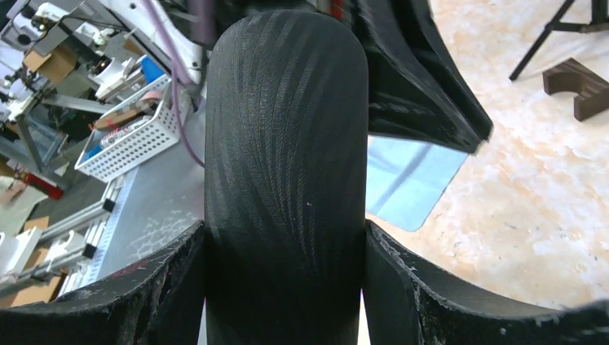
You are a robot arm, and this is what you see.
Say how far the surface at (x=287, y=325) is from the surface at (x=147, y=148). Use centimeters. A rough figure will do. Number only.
80
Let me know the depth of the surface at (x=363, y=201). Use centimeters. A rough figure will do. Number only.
13
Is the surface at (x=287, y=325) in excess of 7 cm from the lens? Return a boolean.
true
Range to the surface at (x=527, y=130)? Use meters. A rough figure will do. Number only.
0.39
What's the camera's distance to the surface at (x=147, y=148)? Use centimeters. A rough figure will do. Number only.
82
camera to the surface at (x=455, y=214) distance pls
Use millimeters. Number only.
377
